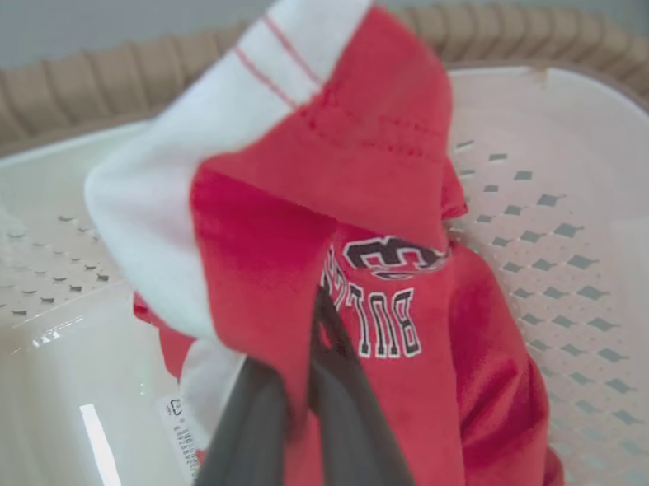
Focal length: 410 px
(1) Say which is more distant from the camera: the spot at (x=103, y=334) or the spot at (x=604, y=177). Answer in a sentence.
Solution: Of the pair the spot at (x=103, y=334) and the spot at (x=604, y=177), the one farther out is the spot at (x=103, y=334).
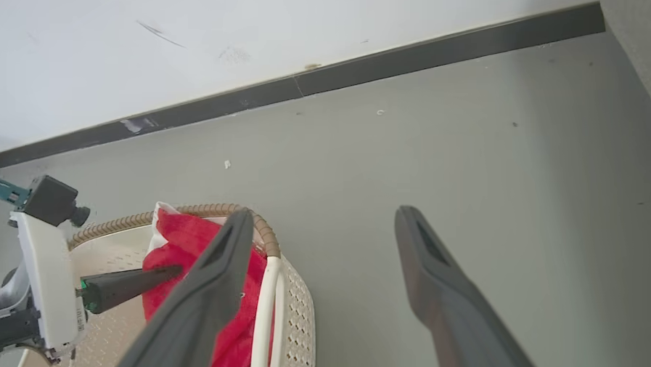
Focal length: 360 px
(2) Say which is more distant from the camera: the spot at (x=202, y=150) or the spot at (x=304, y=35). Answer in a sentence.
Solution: Of the pair the spot at (x=202, y=150) and the spot at (x=304, y=35), the one farther out is the spot at (x=202, y=150).
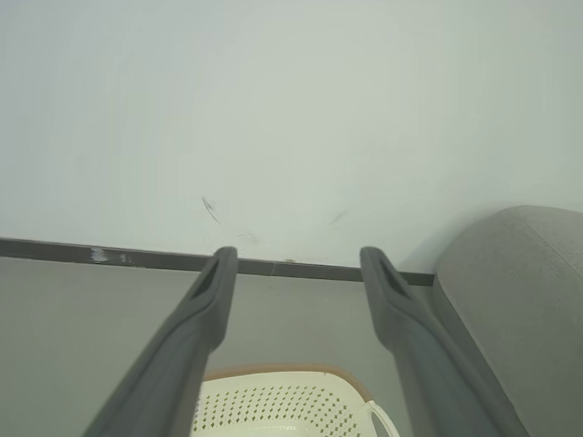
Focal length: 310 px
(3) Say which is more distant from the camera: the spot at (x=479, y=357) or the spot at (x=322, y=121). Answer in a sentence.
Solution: Of the pair the spot at (x=479, y=357) and the spot at (x=322, y=121), the one farther out is the spot at (x=479, y=357).
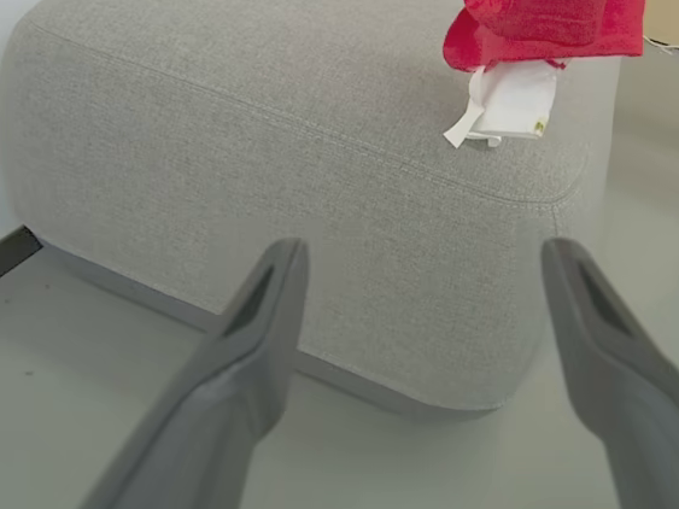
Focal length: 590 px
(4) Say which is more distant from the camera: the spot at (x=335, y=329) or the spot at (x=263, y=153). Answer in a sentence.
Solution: Of the pair the spot at (x=335, y=329) and the spot at (x=263, y=153), the one farther out is the spot at (x=335, y=329).
